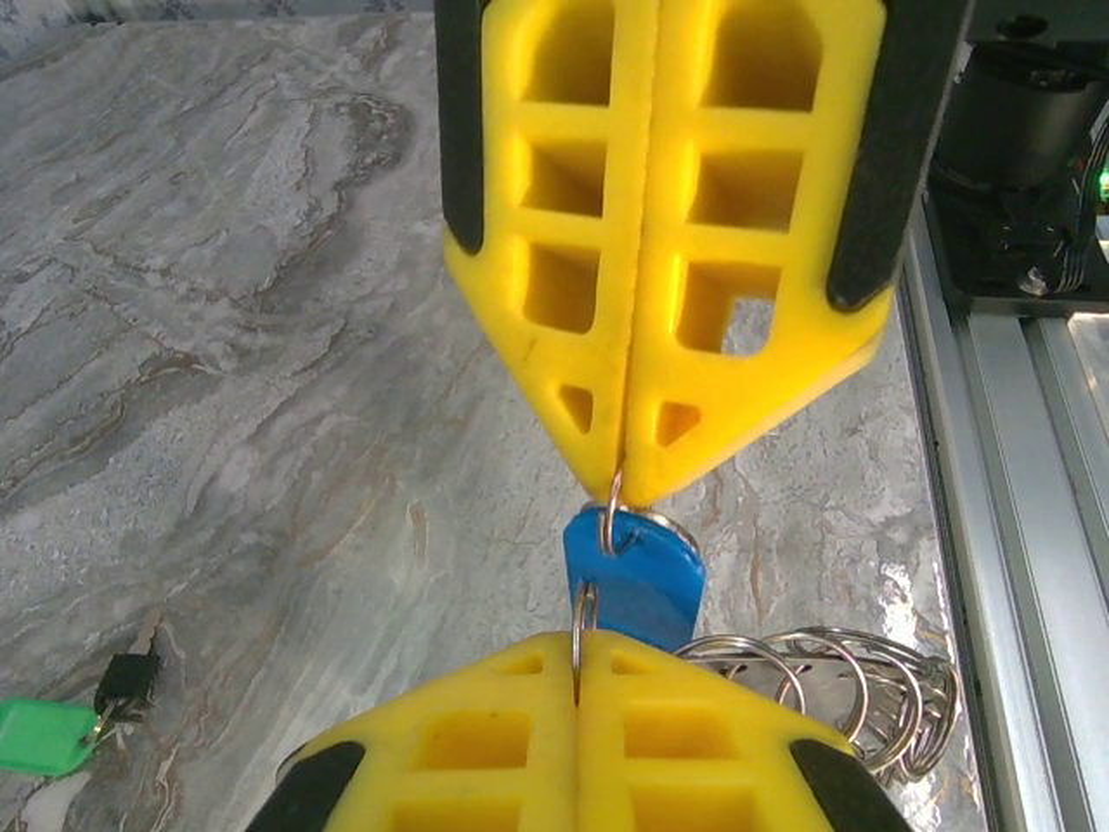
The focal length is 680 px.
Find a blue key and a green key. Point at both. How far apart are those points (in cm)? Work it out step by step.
Blue key: pixel (648, 585), depth ~ 9.8 cm
Green key: pixel (44, 735), depth ~ 23.3 cm
Offset in the image plane ~ 21.1 cm
Depth offset = 23.3 - 9.8 = 13.5 cm
Straight-line distance = sqrt(offset in the image plane**2 + depth offset**2) = sqrt(21.1**2 + 13.5**2) = 25.0 cm
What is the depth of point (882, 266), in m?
0.061
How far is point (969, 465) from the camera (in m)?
0.265
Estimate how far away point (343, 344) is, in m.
0.338
